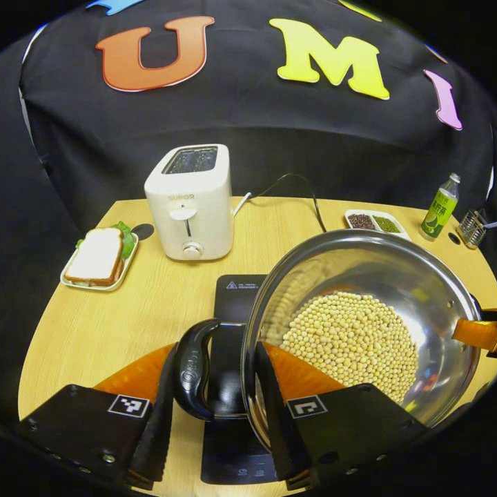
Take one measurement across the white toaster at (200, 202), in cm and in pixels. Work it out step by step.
Real size ≈ 11.4 cm
Opposite edges: (150, 207), (231, 200)
Apparent size = √((231 − 150)² + (207 − 200)²) = 81 px
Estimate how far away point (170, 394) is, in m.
0.08
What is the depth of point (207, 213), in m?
0.30
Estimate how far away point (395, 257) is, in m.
0.18
